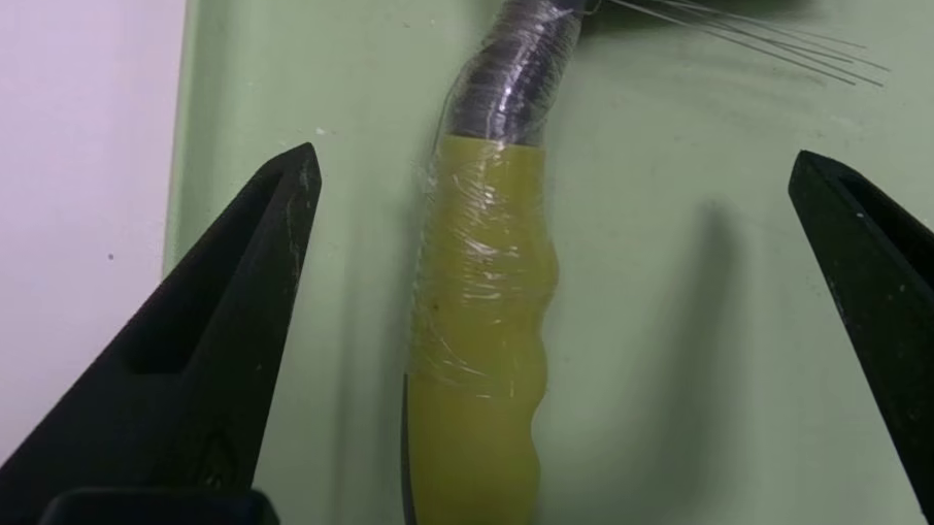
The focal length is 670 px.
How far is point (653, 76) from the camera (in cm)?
15.4
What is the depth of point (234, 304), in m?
0.083
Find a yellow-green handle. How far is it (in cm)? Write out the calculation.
Position in the image: (489, 270)
Edges: (412, 338), (544, 350)
Size in the image = √((544 - 412)² + (350 - 338)²) = 133 px
Actual size ≈ 2.6 cm
Distance = focal length × actual size / size in the image = 670 × 2.6 / 133 = 13.1 cm
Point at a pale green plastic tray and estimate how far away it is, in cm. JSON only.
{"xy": [712, 438], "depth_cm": 15.2}
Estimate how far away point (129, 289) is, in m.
0.166
